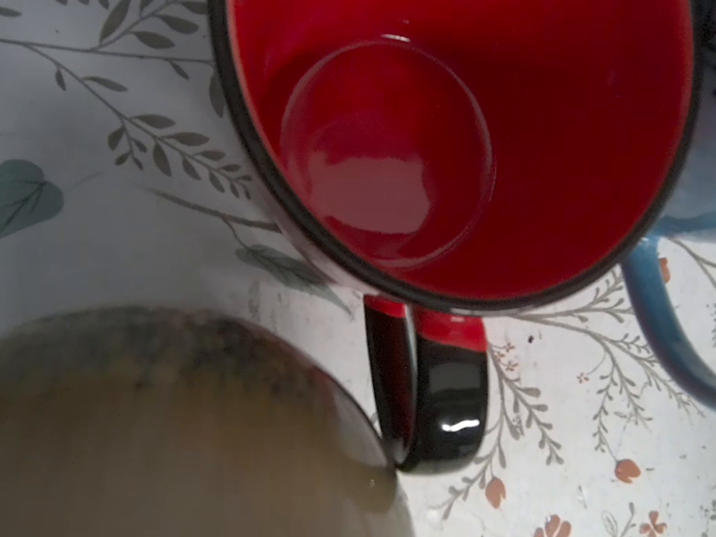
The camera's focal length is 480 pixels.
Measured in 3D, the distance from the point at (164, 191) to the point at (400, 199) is 0.073m.
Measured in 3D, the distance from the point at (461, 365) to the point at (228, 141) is 0.108m.
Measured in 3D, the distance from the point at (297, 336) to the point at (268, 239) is 0.031m.
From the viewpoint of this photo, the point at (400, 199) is 0.155m away.
